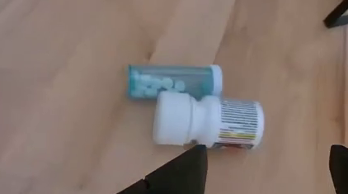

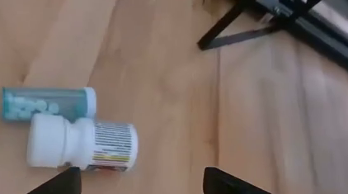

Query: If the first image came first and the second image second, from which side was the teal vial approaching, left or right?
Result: right
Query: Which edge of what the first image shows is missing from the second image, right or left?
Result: left
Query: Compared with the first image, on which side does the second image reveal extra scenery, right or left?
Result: right
